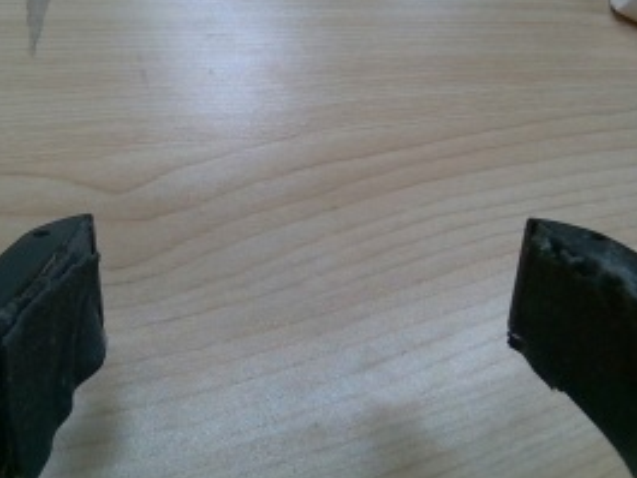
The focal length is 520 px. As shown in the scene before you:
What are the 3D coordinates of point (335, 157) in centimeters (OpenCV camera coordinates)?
(0.5, -2.5, 16.3)

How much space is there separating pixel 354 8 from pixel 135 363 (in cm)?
17.4

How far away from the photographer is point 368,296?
0.442 feet

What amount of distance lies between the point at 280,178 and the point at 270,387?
0.06m

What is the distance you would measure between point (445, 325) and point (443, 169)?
5.6cm

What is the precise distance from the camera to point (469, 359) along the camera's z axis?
130 mm

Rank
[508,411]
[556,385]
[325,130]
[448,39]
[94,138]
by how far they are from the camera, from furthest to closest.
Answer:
[448,39], [325,130], [94,138], [508,411], [556,385]

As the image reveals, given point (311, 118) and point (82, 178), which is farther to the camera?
point (311, 118)

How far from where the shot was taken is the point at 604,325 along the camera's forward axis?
80 millimetres

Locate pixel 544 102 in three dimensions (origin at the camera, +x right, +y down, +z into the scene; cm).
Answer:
(8.3, -5.1, 20.6)

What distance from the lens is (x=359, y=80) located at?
19.0 cm

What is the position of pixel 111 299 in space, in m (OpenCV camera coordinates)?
(-0.049, 0.014, 0.117)

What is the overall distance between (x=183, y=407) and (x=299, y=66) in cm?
12.8

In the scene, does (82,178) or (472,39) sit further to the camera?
(472,39)

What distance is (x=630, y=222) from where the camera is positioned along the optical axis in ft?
0.57

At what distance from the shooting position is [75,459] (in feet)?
0.32

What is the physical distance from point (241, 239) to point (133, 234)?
2.8 centimetres

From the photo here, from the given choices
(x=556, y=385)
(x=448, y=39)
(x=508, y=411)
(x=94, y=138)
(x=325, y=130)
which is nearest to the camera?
(x=556, y=385)

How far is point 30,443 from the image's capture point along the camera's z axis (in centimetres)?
6.7

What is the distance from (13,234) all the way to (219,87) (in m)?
0.08

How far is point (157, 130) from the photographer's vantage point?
153 mm

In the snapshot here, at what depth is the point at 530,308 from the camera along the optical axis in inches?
3.75

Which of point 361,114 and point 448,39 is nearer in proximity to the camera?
point 361,114
